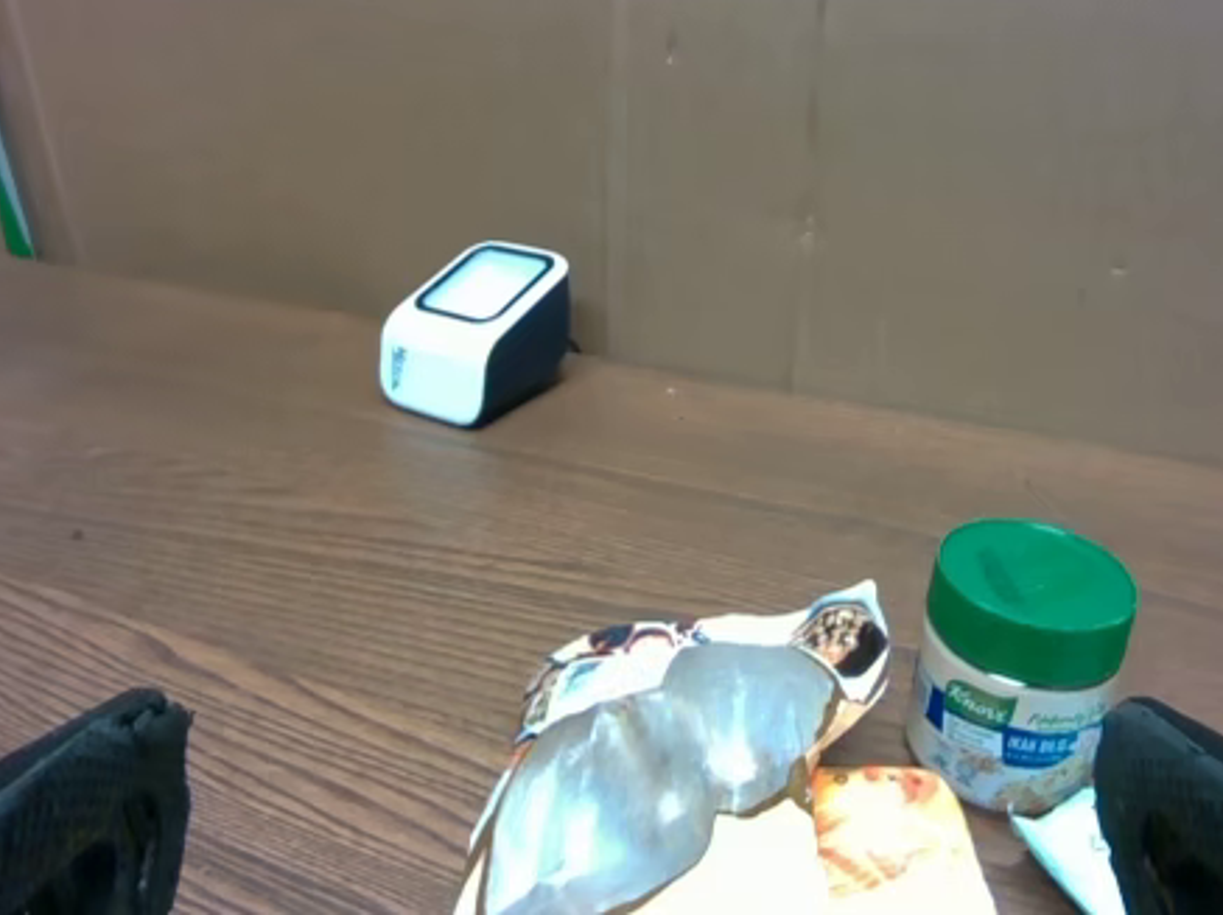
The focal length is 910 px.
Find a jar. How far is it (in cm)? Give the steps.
Location: (1028, 594)
Edges: (984, 807), (1049, 526)
Apparent size = sqrt((1049 - 984)^2 + (807 - 526)^2) = 288 px
Physical size: about 10.0 cm
Distance = focal length * physical size / apparent size = 910 * 10.0 / 288 = 31.6 cm
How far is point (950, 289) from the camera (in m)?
0.586
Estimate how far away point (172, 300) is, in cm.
80.3
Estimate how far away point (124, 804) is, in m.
0.084
